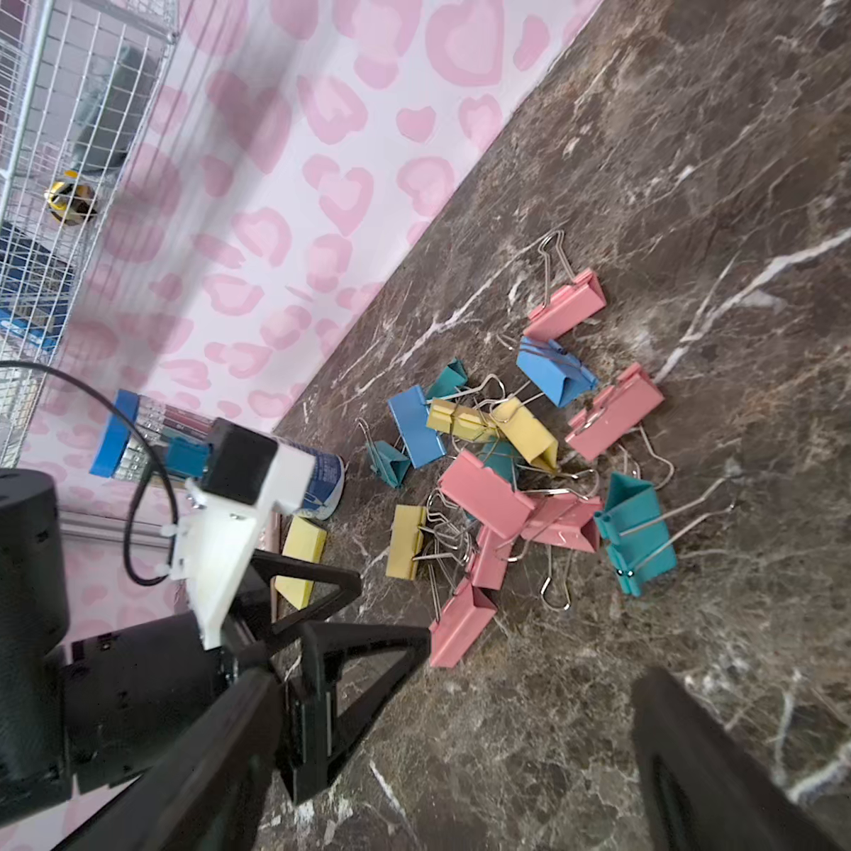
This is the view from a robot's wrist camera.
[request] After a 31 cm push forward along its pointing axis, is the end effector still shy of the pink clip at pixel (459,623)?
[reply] no
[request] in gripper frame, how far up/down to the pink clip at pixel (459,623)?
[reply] down 14.1 cm
